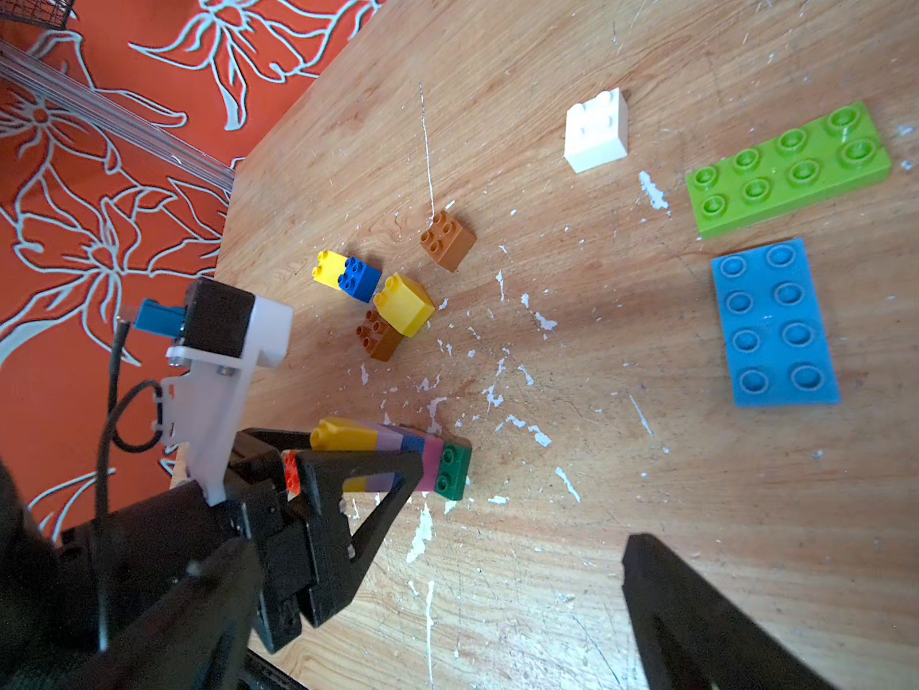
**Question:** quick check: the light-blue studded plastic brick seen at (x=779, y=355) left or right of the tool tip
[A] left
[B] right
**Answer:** [B]

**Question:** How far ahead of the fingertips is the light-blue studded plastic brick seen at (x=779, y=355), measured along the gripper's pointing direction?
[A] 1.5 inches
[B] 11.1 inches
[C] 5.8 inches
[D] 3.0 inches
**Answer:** [D]

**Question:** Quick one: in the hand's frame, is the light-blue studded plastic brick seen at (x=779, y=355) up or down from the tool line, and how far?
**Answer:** up by 0.4 inches

